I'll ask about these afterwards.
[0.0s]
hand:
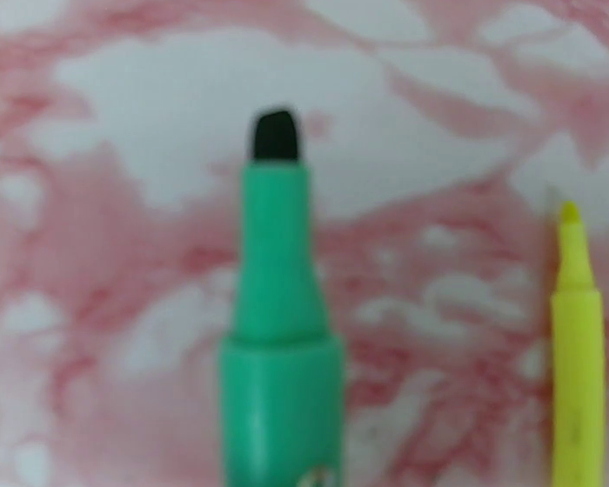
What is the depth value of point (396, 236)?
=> 0.155 m.
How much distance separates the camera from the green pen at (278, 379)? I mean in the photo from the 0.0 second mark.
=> 0.065 m.
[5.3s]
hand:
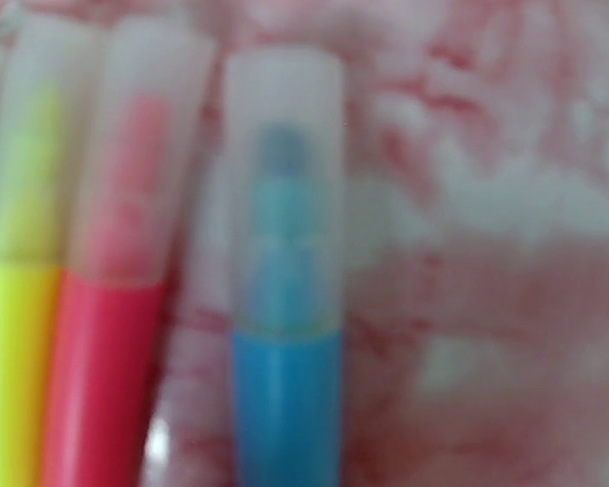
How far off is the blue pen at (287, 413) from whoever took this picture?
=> 0.072 m.
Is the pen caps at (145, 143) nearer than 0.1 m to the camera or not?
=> Yes.
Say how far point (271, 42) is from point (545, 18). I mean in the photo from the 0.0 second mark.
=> 0.092 m.
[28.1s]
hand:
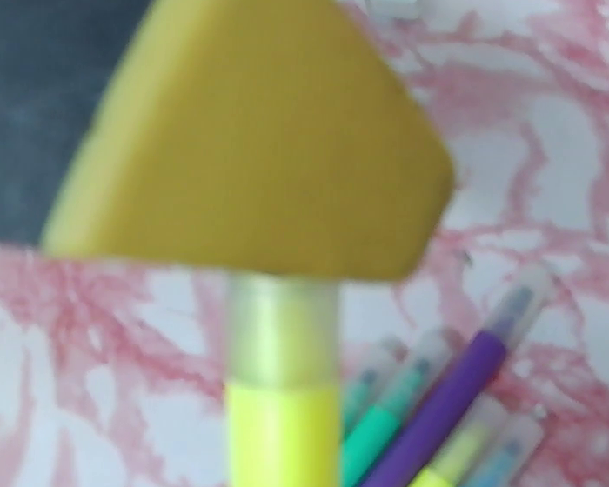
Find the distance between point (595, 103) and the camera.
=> 0.263 m.
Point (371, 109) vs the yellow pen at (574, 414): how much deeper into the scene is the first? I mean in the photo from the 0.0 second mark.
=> 0.024 m.
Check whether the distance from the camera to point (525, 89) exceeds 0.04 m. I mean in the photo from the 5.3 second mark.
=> Yes.
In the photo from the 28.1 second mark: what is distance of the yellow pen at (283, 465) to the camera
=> 0.076 m.
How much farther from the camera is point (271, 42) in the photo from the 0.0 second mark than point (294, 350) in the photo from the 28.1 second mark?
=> 0.086 m.
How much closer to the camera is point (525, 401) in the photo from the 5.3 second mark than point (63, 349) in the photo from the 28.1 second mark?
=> 0.198 m.
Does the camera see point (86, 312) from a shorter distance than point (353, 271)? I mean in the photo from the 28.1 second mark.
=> No.
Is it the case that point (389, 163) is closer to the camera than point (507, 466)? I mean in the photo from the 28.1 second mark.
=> Yes.
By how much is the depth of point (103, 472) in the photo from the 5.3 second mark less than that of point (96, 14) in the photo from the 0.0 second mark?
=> 0.081 m.
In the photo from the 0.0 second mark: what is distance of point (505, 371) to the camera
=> 0.151 m.
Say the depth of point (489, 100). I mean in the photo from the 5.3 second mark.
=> 0.082 m.
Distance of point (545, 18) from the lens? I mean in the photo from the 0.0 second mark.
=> 0.172 m.
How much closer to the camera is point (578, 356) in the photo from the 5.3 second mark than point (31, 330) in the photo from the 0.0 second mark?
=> 0.058 m.
